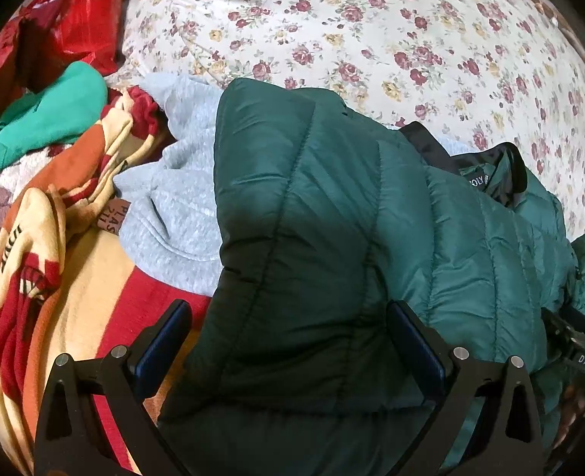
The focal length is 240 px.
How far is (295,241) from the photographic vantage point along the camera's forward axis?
9.2 centimetres

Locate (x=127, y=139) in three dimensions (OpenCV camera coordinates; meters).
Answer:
(-0.182, -0.110, 0.196)

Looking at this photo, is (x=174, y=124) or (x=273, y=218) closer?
(x=273, y=218)

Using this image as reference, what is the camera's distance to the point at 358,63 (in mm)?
232

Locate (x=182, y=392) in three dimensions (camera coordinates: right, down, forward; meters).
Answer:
(-0.047, 0.066, 0.077)

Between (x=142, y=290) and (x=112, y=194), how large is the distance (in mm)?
120

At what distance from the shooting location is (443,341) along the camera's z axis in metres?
0.07

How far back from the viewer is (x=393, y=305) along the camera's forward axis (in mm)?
96

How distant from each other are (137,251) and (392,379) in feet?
0.59

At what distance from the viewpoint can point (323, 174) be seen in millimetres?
104

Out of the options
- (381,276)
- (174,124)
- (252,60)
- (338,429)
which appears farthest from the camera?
(252,60)

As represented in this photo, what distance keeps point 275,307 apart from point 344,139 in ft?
0.31

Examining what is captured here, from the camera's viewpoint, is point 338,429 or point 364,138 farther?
point 364,138

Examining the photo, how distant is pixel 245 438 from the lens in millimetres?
64

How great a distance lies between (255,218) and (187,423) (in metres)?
0.09

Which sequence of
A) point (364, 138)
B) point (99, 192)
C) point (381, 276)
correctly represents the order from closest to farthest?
1. point (381, 276)
2. point (364, 138)
3. point (99, 192)

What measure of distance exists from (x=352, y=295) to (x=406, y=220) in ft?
0.16

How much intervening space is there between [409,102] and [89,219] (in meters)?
0.37

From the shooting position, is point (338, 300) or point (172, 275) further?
point (172, 275)

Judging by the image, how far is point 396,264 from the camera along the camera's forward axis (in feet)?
0.34

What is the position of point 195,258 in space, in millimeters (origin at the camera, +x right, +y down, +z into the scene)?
(-67, 14, 153)

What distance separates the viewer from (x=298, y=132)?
111 mm

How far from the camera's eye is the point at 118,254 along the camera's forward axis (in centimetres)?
15.6
